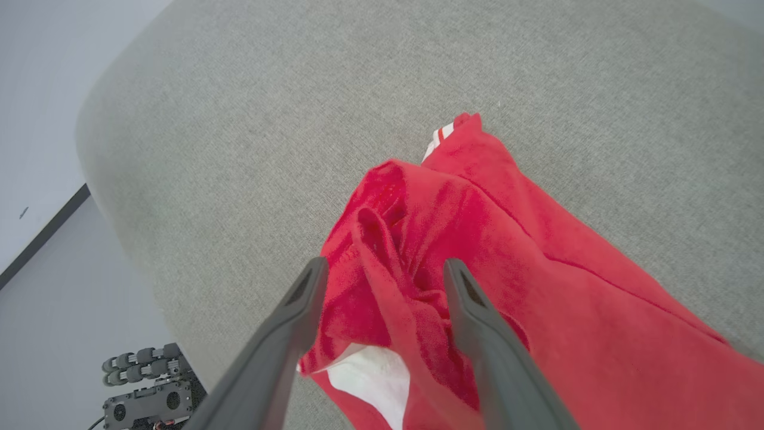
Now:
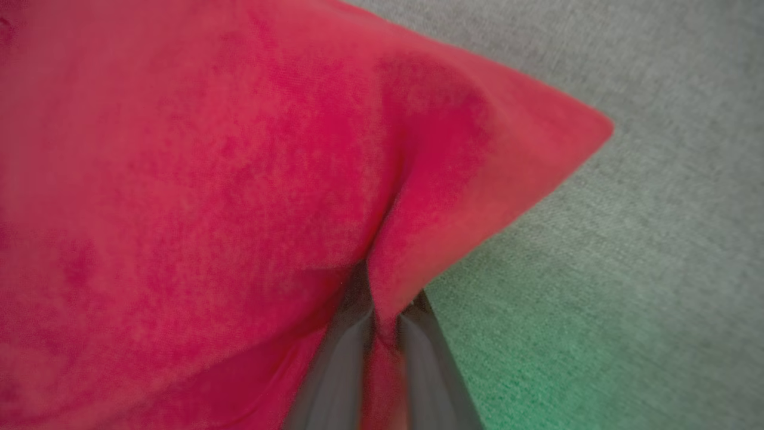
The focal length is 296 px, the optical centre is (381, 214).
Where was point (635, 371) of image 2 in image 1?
out of view
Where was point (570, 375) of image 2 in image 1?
out of view
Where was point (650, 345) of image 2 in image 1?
out of view
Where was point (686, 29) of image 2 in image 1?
out of view
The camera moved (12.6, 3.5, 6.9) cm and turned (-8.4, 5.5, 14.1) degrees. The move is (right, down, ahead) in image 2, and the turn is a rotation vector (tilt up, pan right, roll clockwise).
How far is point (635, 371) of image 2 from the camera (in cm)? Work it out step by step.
In image 1: out of view, so can't triangulate
Depth by eye ≈ 8.0 cm
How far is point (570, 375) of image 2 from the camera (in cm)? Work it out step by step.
In image 1: out of view, so can't triangulate
Depth by eye ≈ 8.2 cm
